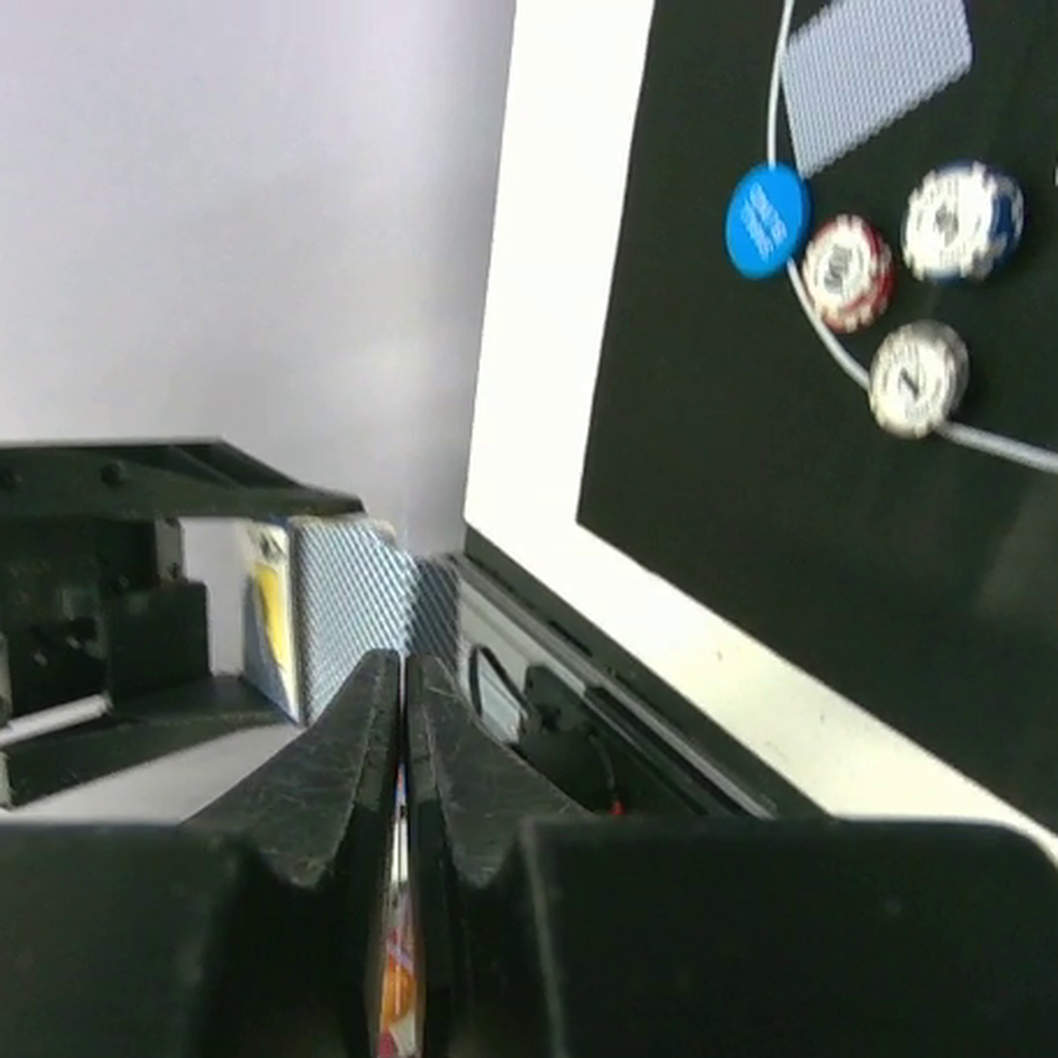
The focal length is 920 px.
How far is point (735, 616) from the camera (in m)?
0.48
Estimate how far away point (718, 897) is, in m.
0.03
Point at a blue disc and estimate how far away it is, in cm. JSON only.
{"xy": [767, 221], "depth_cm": 43.3}
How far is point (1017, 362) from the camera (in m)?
0.33
